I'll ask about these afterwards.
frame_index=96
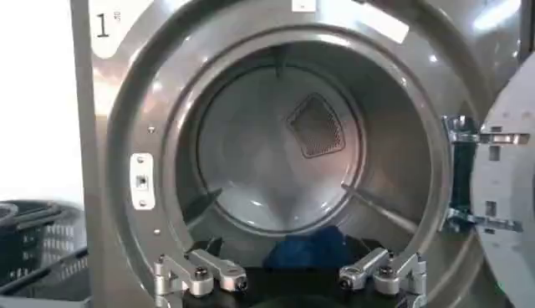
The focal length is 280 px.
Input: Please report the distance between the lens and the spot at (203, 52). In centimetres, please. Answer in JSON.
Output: {"estimate_cm": 5.8}
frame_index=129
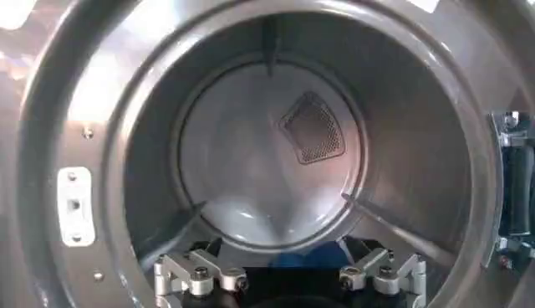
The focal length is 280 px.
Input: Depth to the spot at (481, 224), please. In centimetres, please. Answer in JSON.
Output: {"estimate_cm": 4.5}
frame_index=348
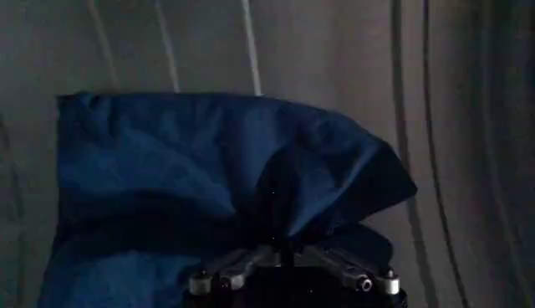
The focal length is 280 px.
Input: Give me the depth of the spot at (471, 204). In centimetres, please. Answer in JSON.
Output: {"estimate_cm": 18.4}
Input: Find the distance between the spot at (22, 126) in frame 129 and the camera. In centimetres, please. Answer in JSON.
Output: {"estimate_cm": 3.9}
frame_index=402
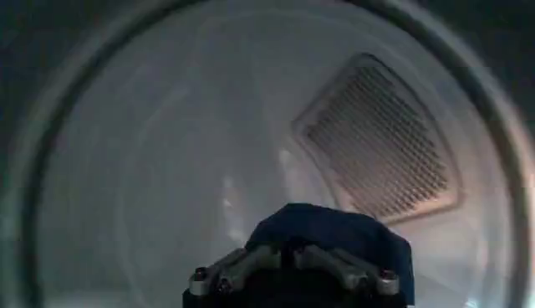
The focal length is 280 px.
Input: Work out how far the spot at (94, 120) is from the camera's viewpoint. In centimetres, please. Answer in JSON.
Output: {"estimate_cm": 24.3}
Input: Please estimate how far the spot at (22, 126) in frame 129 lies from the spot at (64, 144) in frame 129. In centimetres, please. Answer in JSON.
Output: {"estimate_cm": 0.5}
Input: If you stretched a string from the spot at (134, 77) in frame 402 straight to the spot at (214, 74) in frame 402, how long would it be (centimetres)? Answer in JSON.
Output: {"estimate_cm": 6.9}
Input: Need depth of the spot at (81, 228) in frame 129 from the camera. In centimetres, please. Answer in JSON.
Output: {"estimate_cm": 4.3}
